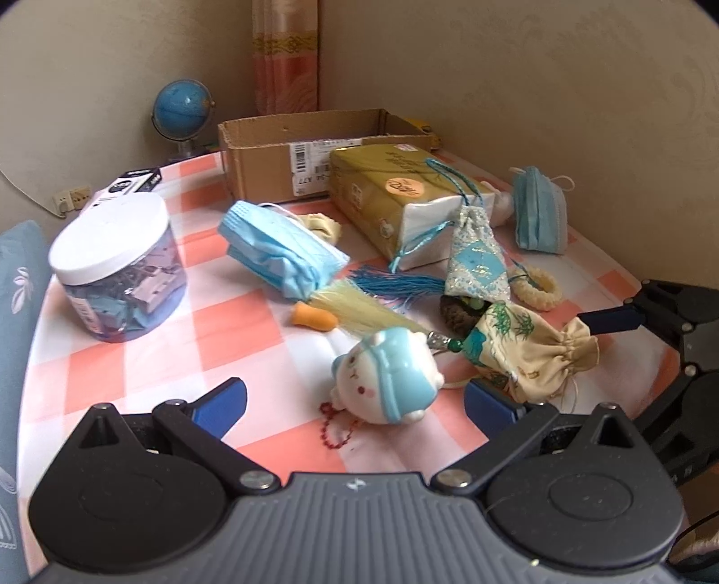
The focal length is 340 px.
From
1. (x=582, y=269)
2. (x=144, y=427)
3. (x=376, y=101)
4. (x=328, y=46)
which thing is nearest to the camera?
(x=144, y=427)

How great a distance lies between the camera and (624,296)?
0.817 ft

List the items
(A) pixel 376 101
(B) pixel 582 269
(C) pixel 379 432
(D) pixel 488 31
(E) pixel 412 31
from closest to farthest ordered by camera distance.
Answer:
(C) pixel 379 432 < (B) pixel 582 269 < (D) pixel 488 31 < (E) pixel 412 31 < (A) pixel 376 101

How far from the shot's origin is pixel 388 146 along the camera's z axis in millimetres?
307

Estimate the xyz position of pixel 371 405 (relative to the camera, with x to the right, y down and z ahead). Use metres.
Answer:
(0.007, 0.046, 0.145)

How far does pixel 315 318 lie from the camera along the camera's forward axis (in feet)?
0.682

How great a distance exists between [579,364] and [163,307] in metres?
0.277

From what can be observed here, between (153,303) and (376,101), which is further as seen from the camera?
(376,101)

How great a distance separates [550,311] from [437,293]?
0.095 meters

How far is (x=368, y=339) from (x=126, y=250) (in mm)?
155

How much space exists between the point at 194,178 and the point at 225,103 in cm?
92.0

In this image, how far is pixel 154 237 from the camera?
0.187 m

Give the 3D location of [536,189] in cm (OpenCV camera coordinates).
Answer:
(17.3, -10.7, 27.4)

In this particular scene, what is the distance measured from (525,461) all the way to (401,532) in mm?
34

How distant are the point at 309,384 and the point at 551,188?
0.287m

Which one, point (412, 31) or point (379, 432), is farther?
point (412, 31)

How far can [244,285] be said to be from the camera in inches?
9.56

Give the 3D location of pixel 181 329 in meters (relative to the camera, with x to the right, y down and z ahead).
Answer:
(-0.121, 0.019, 0.210)

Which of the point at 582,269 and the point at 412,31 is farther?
the point at 412,31

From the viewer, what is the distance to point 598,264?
28.6cm

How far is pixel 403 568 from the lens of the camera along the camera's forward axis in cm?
3.9

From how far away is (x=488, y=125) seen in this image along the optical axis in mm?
414

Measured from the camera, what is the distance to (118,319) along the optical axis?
0.188 metres
